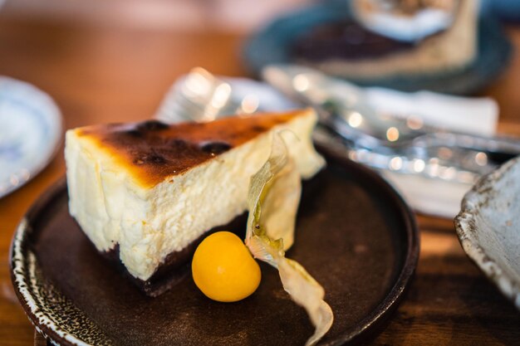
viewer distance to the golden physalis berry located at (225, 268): 9 inches
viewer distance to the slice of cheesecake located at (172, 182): 9 inches
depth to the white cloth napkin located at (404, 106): 14 inches
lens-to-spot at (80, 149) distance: 10 inches
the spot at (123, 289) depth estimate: 10 inches
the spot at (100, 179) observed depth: 10 inches
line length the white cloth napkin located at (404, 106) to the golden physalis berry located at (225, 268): 6 inches
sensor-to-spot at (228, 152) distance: 10 inches
